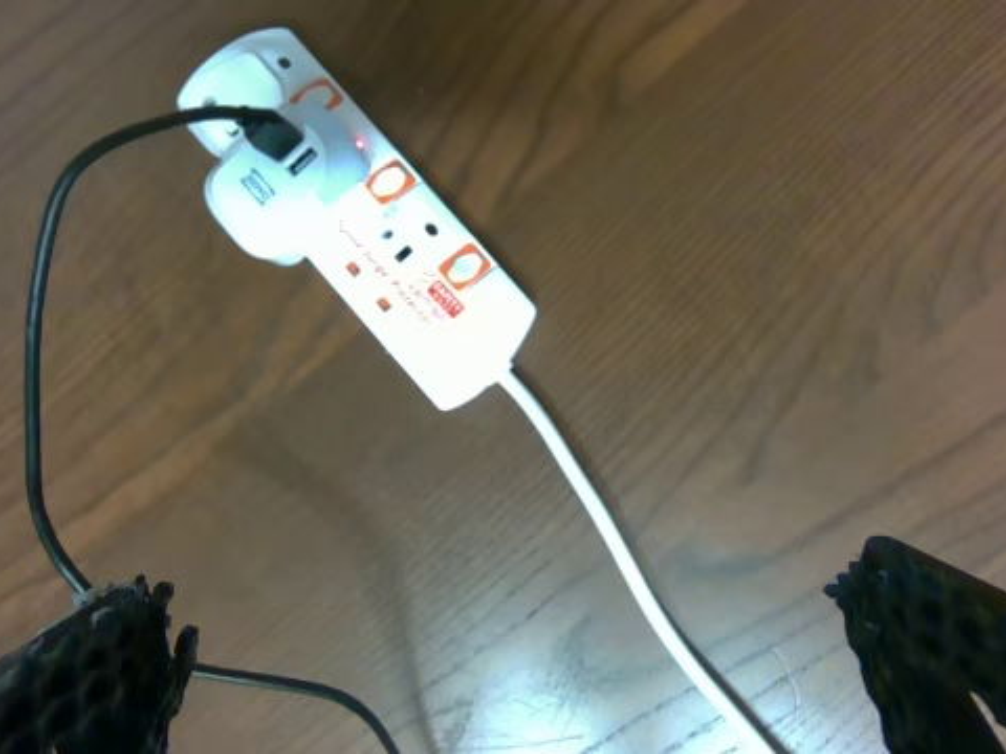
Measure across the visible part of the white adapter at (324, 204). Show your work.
Real span: about 20.4 cm
Edge pixels: (202, 68), (487, 386)
Span in the image = sqrt((487 - 202)^2 + (386 - 68)^2) = 427 px
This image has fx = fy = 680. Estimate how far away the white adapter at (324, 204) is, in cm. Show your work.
Distance = focal length * real span / span in the image = 680 * 20.4 / 427 = 32.5 cm
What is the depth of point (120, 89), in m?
0.36
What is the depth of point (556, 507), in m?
0.33
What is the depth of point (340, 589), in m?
0.34
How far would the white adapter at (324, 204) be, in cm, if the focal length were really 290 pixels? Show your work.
Distance = focal length * real span / span in the image = 290 * 20.4 / 427 = 13.9 cm
